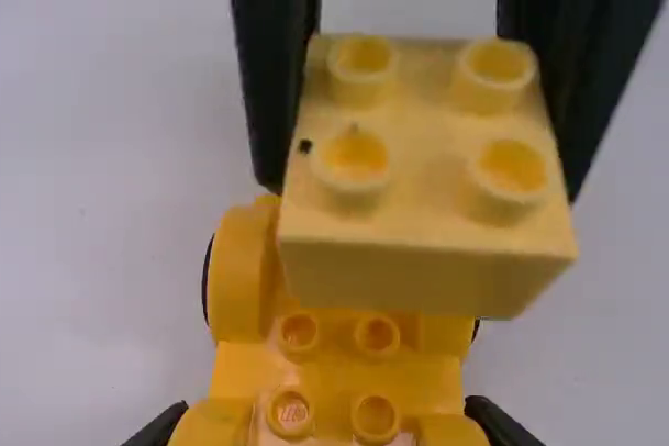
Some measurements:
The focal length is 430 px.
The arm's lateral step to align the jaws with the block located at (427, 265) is 1.2 cm to the right.
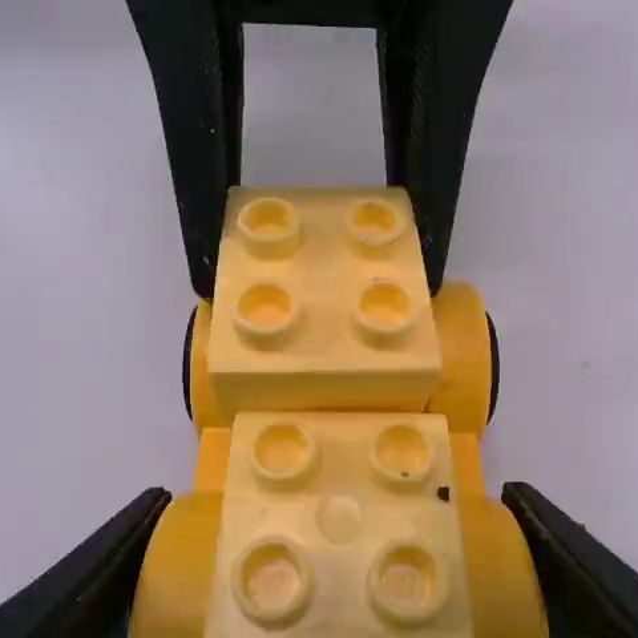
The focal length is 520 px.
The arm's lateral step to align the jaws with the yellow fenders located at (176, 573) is 2.2 cm to the left.
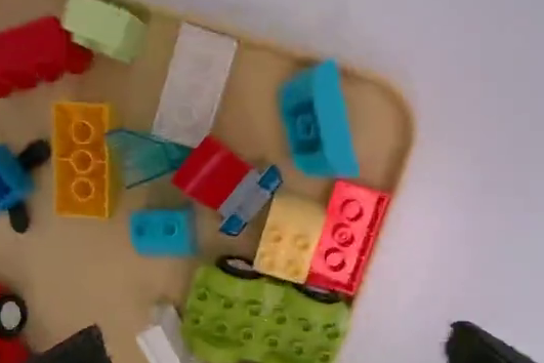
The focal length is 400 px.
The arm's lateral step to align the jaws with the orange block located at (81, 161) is 11.3 cm to the left.
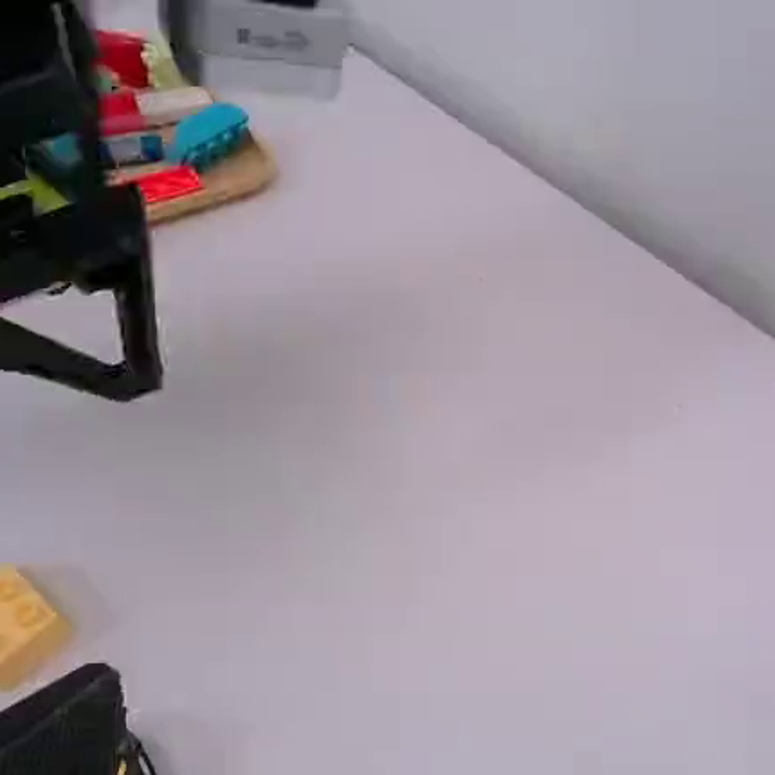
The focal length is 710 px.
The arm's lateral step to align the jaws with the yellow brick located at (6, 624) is 17.3 cm to the left.
